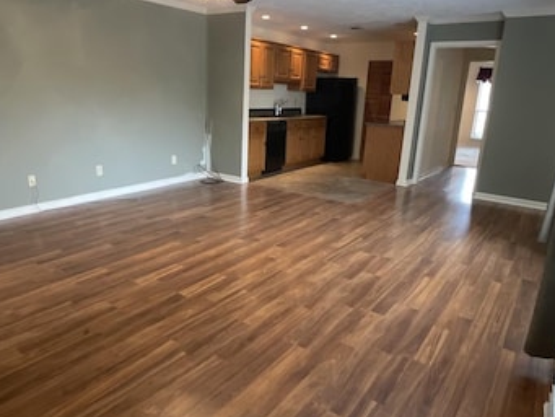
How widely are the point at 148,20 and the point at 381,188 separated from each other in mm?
3930

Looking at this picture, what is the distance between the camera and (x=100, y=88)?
4702mm

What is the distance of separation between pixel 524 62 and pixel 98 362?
564cm

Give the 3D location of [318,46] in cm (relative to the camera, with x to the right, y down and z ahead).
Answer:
(84, -346, 884)

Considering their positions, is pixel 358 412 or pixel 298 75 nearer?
pixel 358 412

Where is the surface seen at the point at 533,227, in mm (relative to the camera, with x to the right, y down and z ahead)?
(2806, 206, 4694)

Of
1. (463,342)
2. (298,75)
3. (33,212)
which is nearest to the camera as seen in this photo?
(463,342)

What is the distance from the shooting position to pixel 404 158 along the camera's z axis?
6.29 metres

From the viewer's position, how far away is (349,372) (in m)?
2.13

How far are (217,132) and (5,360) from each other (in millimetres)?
4553

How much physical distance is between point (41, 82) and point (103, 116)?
2.57 ft

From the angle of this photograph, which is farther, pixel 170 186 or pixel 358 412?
pixel 170 186

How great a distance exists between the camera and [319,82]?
8557 mm

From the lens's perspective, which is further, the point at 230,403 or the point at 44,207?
the point at 44,207

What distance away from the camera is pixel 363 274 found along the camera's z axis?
326cm

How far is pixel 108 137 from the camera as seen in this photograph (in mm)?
4925

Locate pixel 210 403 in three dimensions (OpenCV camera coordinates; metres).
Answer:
(-0.31, 0.89, 1.87)

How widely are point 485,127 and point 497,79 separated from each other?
62 cm

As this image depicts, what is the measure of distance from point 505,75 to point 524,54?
0.98 feet

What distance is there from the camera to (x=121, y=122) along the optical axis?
5035 mm

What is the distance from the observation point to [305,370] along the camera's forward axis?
2.12 metres

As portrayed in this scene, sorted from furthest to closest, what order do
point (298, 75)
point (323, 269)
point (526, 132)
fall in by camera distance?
1. point (298, 75)
2. point (526, 132)
3. point (323, 269)

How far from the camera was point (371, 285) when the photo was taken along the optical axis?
3.08m
